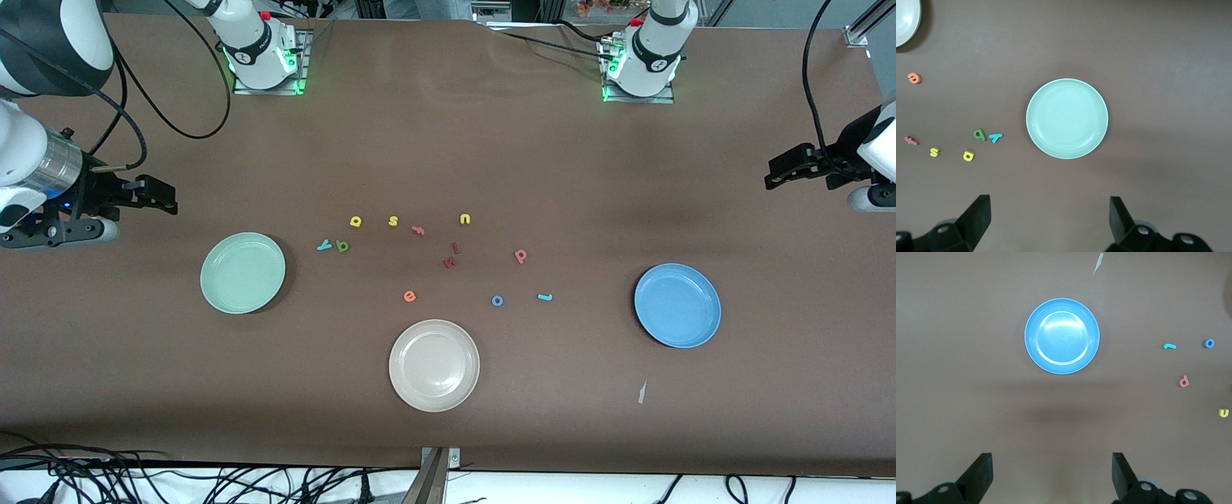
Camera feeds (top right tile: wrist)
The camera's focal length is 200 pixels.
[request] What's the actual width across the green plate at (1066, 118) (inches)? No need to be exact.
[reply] The true width of the green plate at (1066, 118) is 8 in.
